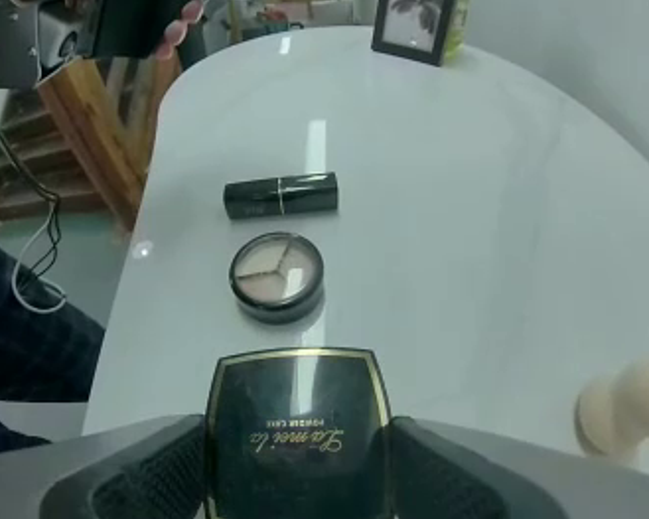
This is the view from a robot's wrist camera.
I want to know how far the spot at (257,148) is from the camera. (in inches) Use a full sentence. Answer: The z-distance from the camera to the spot at (257,148) is 10.0 in.
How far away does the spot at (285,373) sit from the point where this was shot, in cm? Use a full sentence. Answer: Along the camera's viewing axis, the spot at (285,373) is 10.1 cm out.
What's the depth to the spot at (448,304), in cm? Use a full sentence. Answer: The camera is separated from the spot at (448,304) by 15.9 cm.
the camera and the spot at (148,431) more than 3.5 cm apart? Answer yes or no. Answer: Yes.
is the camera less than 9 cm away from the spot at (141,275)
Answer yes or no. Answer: No.
